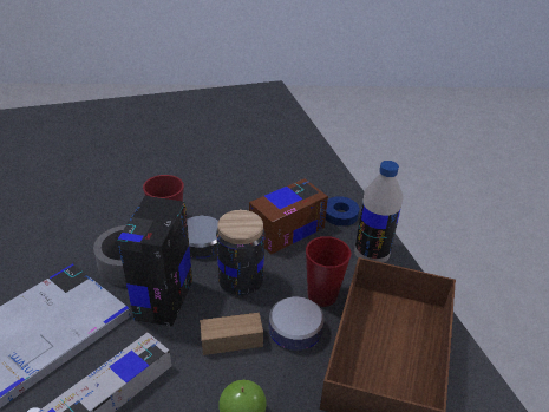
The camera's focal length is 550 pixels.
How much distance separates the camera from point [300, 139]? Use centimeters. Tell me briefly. I'd estimate 130.9 cm.
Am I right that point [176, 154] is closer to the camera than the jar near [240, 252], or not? no
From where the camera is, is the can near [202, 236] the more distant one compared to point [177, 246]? yes
